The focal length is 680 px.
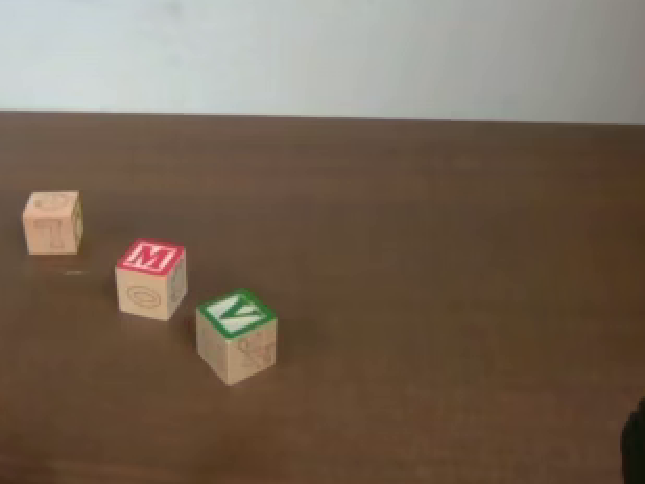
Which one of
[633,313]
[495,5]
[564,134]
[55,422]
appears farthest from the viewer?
[564,134]

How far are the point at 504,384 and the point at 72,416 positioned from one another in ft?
0.69

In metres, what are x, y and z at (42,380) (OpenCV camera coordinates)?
(-0.139, 0.069, 0.329)

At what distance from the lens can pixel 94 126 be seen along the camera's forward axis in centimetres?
58.1

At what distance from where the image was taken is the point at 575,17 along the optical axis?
0.59m

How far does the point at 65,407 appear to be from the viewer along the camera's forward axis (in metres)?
0.32

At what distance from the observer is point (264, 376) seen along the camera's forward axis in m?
0.34

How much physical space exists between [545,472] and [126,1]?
0.47m

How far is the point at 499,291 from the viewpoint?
0.42 m

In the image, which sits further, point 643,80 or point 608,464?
point 643,80

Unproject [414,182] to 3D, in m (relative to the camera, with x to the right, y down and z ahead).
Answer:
(0.069, -0.046, 0.528)

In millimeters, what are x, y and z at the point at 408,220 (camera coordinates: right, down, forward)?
(58, -16, 480)

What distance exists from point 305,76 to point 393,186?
149 millimetres

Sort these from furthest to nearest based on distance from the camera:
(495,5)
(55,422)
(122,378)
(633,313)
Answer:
(495,5)
(633,313)
(122,378)
(55,422)

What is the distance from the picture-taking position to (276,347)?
363 mm

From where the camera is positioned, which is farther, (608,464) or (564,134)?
(564,134)

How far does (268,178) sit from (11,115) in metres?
0.26

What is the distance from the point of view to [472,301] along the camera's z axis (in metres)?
0.41

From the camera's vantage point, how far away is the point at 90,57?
1.892 ft

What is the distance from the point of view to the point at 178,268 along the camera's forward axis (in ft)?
1.21

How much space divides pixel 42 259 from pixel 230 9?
10.89 inches

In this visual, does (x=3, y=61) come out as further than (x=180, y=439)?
Yes

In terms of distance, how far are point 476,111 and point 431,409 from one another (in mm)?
367
